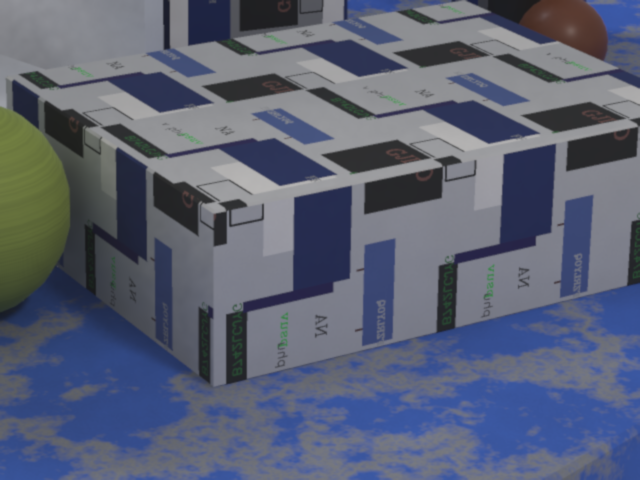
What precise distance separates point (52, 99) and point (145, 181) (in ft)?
0.246

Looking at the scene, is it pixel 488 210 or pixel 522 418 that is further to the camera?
pixel 488 210

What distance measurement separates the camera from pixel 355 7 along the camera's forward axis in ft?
3.793

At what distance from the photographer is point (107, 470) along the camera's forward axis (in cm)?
71.2

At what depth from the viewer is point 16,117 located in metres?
0.800

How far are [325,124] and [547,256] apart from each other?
8.8 cm

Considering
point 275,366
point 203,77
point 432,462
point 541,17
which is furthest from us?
point 541,17

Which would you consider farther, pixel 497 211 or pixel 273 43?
pixel 273 43

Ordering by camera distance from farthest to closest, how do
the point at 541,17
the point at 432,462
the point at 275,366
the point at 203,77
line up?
the point at 541,17 → the point at 203,77 → the point at 275,366 → the point at 432,462

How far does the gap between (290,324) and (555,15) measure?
303 mm

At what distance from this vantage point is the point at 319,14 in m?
1.019

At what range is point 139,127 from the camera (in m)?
0.812

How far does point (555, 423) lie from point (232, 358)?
0.104 metres

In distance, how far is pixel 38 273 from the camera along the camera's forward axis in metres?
0.793

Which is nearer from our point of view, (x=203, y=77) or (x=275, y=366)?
(x=275, y=366)

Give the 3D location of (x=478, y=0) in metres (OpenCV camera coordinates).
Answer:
(0.071, -0.107, 1.076)

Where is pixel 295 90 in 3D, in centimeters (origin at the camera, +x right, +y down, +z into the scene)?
(-0.9, -5.3, 85.0)

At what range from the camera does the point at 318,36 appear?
0.910 meters

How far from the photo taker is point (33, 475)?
0.709m

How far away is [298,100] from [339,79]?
28 millimetres

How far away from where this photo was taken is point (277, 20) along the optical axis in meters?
1.012

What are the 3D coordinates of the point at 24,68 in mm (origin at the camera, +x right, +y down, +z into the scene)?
(-126, -73, 1029)

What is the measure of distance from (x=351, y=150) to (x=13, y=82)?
137 mm
